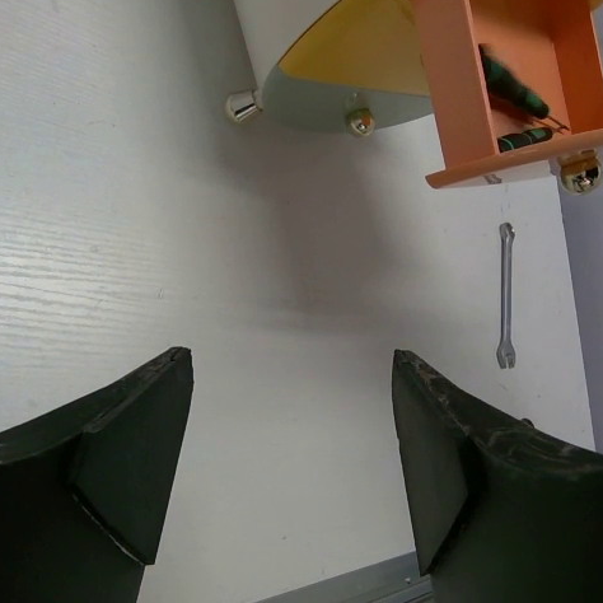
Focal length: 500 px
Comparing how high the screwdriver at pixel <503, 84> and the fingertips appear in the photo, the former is higher.
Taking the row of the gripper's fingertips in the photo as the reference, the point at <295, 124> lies above it.
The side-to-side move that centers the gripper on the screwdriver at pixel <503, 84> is 4.6 inches right.
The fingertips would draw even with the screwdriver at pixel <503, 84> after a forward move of 8.0 inches.
